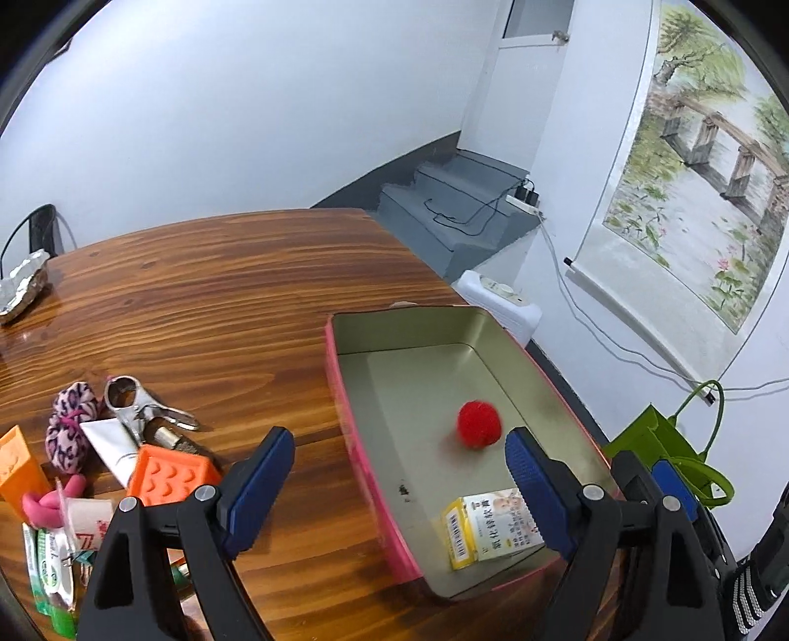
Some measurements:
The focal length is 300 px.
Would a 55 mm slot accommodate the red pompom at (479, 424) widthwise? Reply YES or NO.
YES
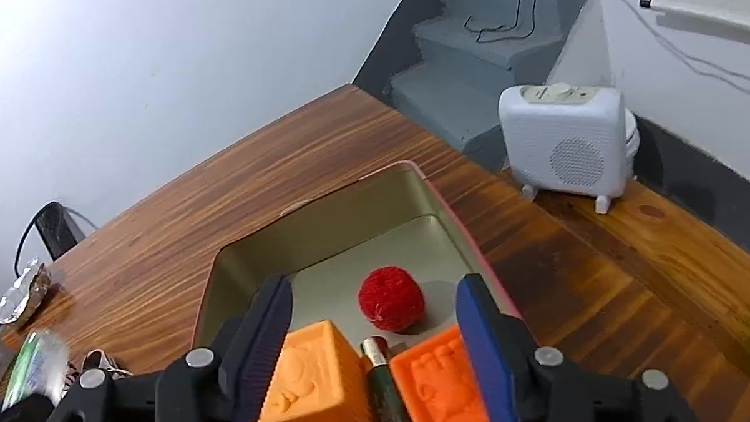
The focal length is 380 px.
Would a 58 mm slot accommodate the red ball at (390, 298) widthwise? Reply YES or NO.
YES
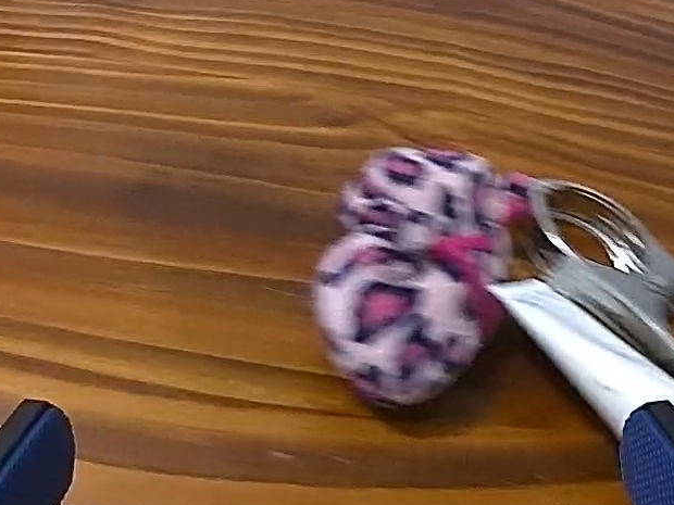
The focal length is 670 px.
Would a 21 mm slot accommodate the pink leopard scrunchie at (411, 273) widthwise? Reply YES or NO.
NO
